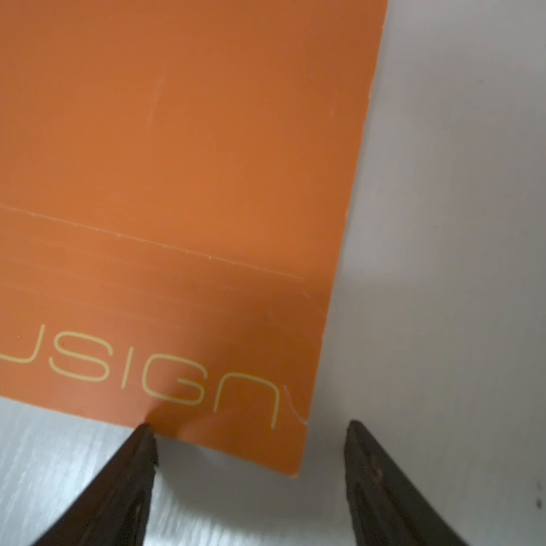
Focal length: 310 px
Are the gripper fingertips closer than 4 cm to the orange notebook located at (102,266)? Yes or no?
No.
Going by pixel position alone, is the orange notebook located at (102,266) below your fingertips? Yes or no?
No.
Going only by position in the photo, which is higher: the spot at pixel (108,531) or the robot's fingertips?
The robot's fingertips.
